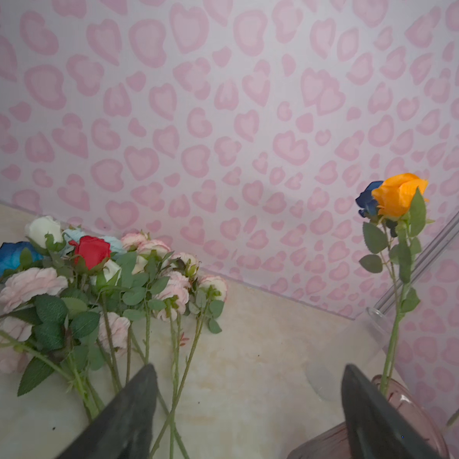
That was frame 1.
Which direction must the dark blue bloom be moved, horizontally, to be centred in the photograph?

Left

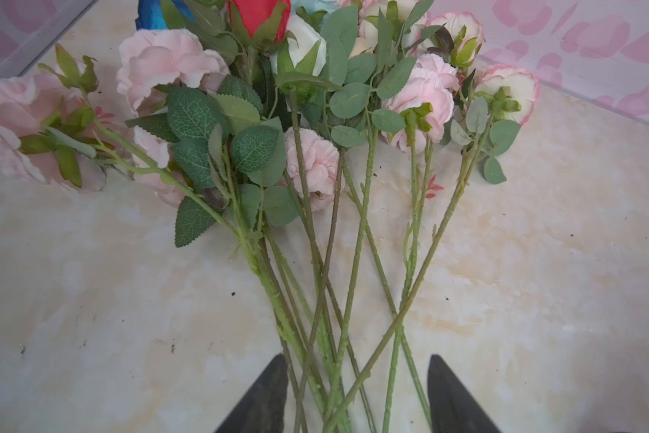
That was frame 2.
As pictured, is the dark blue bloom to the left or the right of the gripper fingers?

Left

